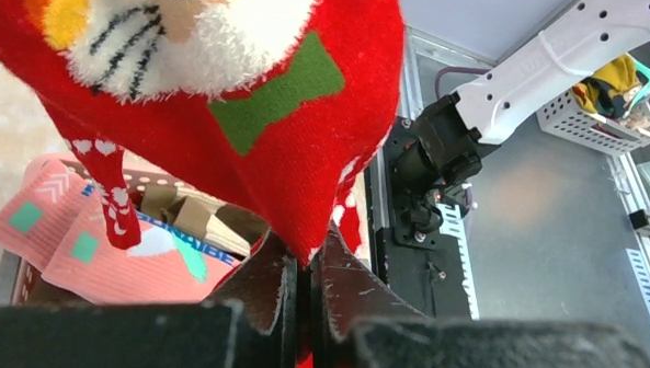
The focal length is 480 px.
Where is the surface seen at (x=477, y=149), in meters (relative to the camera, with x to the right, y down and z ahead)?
(0.163, -0.038, 0.516)

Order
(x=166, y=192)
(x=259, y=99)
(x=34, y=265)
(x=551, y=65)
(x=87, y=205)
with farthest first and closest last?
(x=551, y=65)
(x=166, y=192)
(x=87, y=205)
(x=34, y=265)
(x=259, y=99)

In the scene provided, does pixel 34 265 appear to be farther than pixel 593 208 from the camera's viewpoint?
No

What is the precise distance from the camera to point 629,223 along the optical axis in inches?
32.86

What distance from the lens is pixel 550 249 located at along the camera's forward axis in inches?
27.97

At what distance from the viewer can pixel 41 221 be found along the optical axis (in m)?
0.324

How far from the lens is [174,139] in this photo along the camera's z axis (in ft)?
0.293

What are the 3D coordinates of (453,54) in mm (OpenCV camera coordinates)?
(228, -232, 844)

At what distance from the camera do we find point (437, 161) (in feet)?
1.761

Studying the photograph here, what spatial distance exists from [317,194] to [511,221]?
665mm

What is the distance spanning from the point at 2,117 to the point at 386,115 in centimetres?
47.3

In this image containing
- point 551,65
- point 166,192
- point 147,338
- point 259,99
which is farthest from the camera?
point 551,65

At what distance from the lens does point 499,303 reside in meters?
0.617

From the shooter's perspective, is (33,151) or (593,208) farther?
(593,208)

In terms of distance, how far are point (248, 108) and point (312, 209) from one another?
0.026 metres

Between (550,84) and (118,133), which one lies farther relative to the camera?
(550,84)

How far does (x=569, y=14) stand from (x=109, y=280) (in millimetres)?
446

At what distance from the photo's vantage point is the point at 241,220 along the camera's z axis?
462 mm

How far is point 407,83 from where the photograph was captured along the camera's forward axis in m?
0.746

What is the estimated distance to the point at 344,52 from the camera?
0.275ft

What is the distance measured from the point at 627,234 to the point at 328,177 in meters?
0.888

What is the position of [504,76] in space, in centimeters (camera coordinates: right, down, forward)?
(18.0, -10.9, 47.8)

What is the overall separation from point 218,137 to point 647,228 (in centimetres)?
93.6
